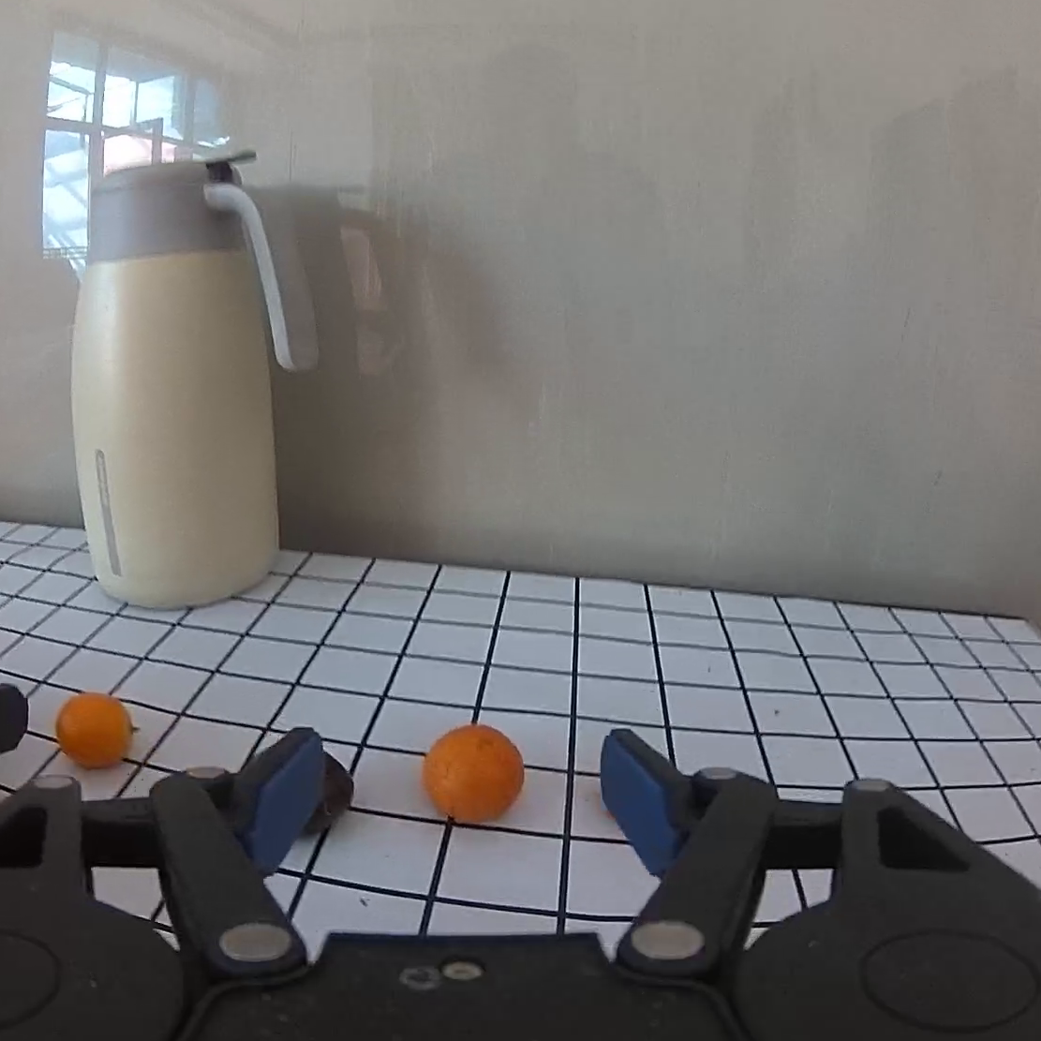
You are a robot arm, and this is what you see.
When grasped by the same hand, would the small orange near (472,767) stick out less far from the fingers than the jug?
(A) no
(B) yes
B

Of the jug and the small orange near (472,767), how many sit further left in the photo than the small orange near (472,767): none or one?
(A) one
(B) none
A

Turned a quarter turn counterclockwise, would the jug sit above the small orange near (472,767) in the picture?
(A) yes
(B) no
B

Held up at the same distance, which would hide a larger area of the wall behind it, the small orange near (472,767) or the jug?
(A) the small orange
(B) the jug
B

